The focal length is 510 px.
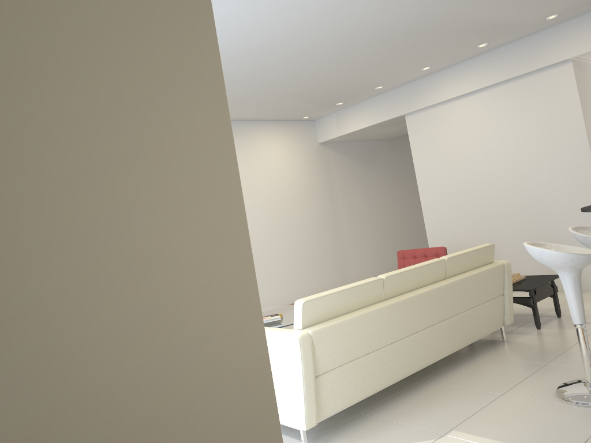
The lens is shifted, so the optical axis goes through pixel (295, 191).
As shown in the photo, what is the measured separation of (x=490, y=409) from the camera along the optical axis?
3.32m

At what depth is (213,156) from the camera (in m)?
1.08

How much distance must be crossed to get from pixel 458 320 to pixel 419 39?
10.4 ft

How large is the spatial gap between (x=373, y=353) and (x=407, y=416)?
459 millimetres

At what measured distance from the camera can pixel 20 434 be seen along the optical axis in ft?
2.58

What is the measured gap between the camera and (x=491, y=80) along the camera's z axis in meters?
6.72

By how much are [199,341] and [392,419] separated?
2.85 meters

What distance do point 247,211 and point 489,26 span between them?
4383 mm

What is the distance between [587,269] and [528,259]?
700 millimetres

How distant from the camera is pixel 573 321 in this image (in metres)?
3.31

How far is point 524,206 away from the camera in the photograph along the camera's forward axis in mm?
6615

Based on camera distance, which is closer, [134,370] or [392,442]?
[134,370]

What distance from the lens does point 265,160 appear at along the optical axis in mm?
8525

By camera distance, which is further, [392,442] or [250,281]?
[392,442]

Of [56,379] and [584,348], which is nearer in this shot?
[56,379]

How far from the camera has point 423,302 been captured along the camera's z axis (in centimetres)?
385

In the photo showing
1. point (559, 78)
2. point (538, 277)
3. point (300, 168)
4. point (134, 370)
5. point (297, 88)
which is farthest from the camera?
point (300, 168)

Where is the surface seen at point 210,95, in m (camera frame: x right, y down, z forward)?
(-0.18, -0.21, 1.10)

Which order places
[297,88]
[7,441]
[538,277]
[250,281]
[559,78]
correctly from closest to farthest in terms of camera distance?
[7,441], [250,281], [538,277], [559,78], [297,88]

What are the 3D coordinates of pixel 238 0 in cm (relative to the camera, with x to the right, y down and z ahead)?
(-45, -150, 400)

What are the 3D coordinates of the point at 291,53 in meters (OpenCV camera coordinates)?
(-0.04, -1.48, 5.46)

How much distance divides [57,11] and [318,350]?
2.66m

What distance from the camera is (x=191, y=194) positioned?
1036mm
